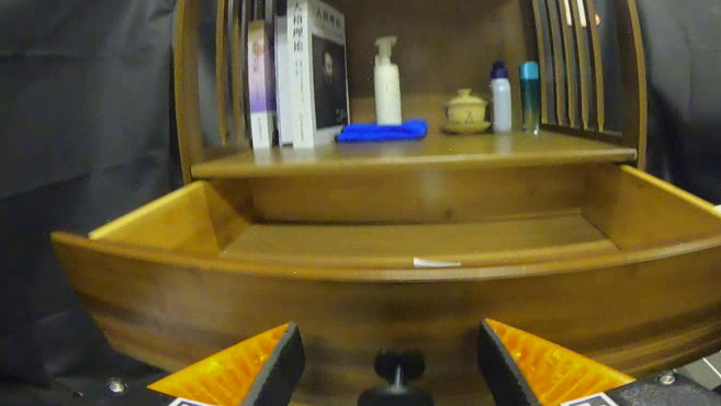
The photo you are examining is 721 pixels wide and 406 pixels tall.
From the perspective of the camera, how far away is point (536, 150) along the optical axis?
36.4 cm

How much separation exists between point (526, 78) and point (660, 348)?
0.54m

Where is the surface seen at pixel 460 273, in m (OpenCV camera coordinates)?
(0.043, 0.036, 0.149)

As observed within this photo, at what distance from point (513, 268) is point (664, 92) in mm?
1150

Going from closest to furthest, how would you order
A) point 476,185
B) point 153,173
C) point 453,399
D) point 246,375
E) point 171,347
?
point 246,375 → point 453,399 → point 171,347 → point 476,185 → point 153,173

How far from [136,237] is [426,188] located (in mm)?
355

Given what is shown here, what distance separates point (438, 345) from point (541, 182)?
0.37m

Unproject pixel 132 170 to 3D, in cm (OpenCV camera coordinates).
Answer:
(-65.0, -9.0, 86.9)

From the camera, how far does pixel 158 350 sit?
21.4 cm

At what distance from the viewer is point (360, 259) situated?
1.313 feet

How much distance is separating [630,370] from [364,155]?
362 mm

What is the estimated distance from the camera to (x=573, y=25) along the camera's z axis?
41.4 centimetres

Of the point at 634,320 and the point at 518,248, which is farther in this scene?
the point at 518,248

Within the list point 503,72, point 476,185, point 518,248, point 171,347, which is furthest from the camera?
point 503,72

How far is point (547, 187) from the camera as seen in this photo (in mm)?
447

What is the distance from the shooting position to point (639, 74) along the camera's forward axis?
281 mm

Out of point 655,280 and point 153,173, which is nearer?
point 655,280

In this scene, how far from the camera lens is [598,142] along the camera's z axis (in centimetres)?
39.1

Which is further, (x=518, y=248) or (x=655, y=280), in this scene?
(x=518, y=248)

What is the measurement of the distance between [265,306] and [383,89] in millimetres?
495

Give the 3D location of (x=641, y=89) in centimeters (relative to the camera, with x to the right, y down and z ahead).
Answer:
(30.8, -13.8, 28.6)

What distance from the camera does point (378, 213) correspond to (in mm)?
496

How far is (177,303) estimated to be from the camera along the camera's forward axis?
18.6 centimetres
